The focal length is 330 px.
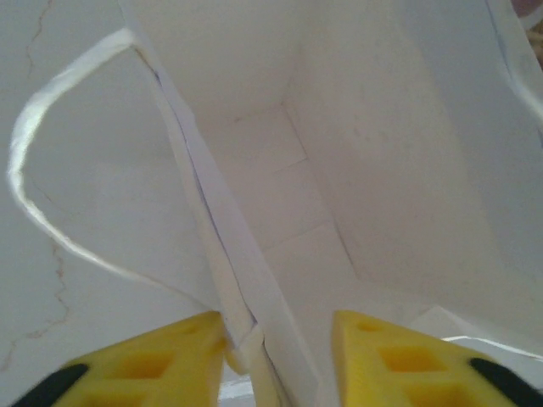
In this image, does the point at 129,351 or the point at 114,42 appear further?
the point at 114,42

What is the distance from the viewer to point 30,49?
1.095ft

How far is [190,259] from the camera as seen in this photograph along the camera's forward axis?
33.0cm

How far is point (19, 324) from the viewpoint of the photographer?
11.84 inches

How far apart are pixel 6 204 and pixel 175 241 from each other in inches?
6.32

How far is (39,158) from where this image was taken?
32.2cm

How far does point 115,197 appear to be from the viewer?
0.327 meters

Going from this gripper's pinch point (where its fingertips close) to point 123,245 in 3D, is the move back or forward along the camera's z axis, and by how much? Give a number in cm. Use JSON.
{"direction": "forward", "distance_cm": 22.9}

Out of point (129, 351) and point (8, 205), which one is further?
point (8, 205)

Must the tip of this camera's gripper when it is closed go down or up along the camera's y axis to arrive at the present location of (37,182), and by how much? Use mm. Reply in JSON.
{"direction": "up", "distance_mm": 54}

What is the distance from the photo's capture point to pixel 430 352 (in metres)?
0.068

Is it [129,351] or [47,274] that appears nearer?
[129,351]

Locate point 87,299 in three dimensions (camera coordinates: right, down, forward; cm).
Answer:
(-17.3, 9.1, 31.1)

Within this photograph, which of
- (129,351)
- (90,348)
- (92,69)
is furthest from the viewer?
(92,69)

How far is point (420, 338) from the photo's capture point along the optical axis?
7.2cm

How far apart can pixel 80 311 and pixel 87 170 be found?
0.135 metres

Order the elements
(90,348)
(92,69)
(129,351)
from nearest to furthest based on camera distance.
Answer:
(129,351) → (90,348) → (92,69)

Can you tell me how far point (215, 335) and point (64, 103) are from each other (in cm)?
34.4

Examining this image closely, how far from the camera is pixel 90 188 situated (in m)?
0.325

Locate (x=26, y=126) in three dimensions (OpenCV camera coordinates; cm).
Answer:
(-24.1, -7.5, 32.4)

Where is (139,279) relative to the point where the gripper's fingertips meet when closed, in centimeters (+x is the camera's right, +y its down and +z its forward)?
(-12.9, 3.9, 22.7)

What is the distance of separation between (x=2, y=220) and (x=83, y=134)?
4.26 inches

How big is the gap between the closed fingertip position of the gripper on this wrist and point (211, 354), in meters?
0.022

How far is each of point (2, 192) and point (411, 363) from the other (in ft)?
1.237

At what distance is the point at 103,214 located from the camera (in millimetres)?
323

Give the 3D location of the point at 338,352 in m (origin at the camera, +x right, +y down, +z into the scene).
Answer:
(0.017, 0.037, 0.083)

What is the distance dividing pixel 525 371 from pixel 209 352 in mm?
434
